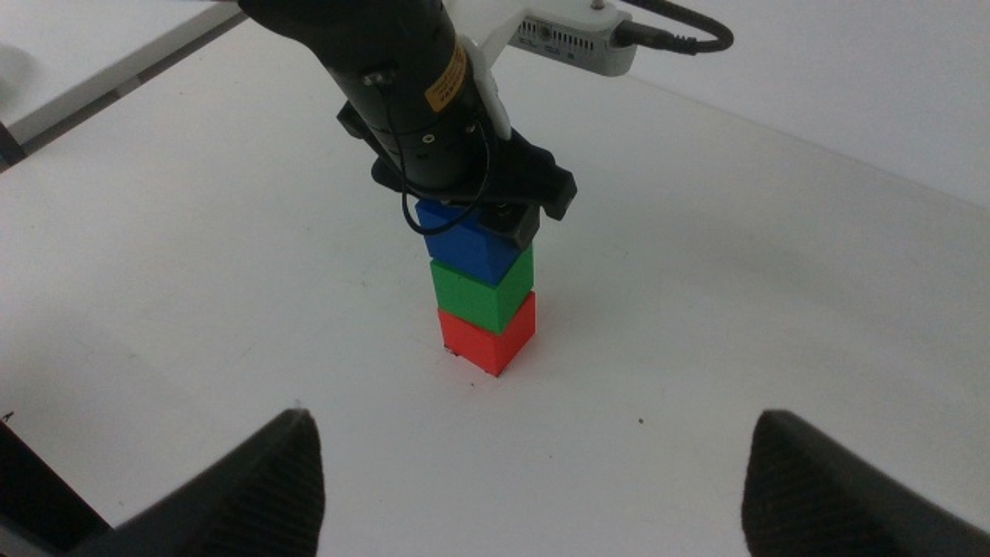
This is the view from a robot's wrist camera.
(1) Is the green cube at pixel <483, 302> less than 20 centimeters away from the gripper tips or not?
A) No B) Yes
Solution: A)
